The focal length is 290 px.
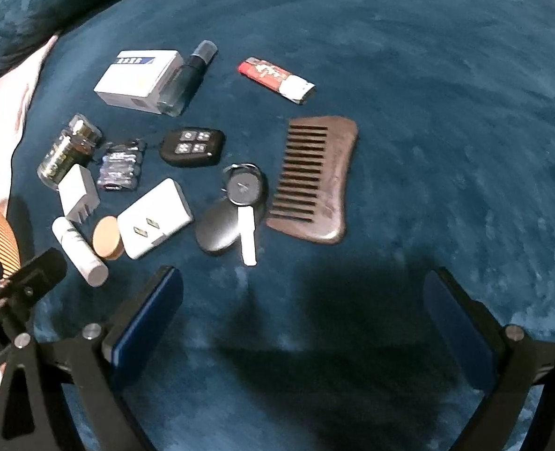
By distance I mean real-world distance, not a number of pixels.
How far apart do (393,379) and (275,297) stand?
0.10 meters

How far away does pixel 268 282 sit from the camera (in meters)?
0.19

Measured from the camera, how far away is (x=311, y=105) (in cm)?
22.2

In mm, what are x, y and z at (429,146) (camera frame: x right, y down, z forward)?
(111, -56, 185)

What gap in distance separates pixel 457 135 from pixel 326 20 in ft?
0.63

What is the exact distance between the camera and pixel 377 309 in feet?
0.56

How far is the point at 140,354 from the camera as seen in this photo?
77 mm

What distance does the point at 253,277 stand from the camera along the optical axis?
0.20m

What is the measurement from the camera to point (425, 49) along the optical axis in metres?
0.21

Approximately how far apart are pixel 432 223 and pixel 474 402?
5.22 inches

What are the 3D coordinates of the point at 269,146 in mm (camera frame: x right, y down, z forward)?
(-7, -62, 221)

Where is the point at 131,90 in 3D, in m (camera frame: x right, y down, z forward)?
(-0.157, -0.136, 0.250)

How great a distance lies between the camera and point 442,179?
176mm

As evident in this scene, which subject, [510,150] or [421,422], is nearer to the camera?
[421,422]

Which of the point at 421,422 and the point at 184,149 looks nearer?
the point at 421,422

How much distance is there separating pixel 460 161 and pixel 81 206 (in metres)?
0.34

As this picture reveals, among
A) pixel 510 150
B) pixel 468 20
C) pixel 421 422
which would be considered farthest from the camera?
pixel 468 20

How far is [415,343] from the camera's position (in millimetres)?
156

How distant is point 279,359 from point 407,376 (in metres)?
0.08

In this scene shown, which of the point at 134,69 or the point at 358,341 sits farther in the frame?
the point at 134,69

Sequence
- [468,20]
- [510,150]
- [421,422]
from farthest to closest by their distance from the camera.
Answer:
[468,20]
[510,150]
[421,422]

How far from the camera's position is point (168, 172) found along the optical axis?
0.24 metres

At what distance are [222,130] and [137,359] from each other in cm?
20.7
